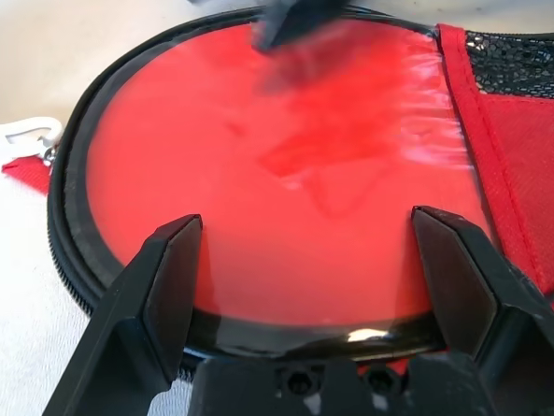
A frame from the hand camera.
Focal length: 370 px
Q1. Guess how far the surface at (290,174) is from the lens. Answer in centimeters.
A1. The surface at (290,174) has a depth from the camera of 13.6 cm.

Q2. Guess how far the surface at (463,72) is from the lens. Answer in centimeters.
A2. The surface at (463,72) has a depth from the camera of 15.7 cm.

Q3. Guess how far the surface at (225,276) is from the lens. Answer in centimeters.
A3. The surface at (225,276) has a depth from the camera of 11.5 cm.

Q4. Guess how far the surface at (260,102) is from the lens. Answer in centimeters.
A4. The surface at (260,102) has a depth from the camera of 15.9 cm.

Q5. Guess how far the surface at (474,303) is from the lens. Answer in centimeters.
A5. The surface at (474,303) has a depth from the camera of 8.0 cm.

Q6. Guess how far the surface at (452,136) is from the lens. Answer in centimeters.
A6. The surface at (452,136) has a depth from the camera of 14.1 cm.

